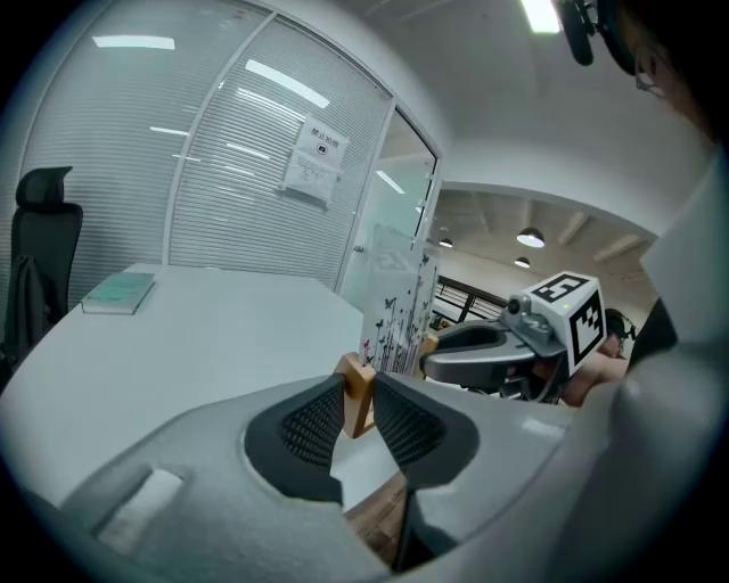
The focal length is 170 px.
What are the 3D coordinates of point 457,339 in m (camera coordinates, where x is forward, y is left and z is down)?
(0.187, -0.115, 0.061)

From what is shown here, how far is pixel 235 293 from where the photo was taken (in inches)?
22.30

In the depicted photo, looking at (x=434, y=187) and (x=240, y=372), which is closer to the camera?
(x=240, y=372)

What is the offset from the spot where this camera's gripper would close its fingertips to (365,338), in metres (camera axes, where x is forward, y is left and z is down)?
(-0.002, 0.006, -0.022)

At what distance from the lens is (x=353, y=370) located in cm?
10.9

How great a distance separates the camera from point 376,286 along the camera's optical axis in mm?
107

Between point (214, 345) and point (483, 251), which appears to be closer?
point (214, 345)

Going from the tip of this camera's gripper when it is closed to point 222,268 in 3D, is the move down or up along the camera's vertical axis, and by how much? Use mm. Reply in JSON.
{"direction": "up", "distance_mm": 167}

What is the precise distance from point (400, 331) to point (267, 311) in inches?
21.11

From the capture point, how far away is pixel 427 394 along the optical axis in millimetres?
79

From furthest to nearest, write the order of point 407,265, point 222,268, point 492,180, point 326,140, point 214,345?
point 492,180 > point 326,140 > point 222,268 > point 214,345 > point 407,265

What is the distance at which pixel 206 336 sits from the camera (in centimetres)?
32.2

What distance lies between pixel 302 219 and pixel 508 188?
2.085 m

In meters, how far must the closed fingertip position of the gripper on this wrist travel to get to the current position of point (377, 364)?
0.007

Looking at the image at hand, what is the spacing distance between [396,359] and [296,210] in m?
1.067

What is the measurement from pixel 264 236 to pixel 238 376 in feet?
2.725

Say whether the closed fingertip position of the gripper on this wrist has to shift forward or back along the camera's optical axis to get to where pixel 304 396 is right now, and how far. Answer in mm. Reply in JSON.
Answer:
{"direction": "back", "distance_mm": 30}

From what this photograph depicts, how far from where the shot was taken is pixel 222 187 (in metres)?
0.644

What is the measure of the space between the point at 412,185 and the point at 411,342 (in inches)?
88.05

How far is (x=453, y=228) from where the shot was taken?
5235 mm

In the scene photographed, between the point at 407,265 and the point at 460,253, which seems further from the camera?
the point at 460,253

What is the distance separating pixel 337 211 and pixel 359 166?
386mm

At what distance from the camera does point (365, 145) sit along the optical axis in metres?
1.061

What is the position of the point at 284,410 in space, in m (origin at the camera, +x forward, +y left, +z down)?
(0.065, 0.036, 0.056)

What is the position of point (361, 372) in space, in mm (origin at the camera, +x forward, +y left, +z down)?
(106, 0, 55)

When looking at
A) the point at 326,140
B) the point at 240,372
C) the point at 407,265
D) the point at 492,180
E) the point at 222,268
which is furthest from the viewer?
the point at 492,180

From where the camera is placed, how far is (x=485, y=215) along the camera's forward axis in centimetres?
401.8
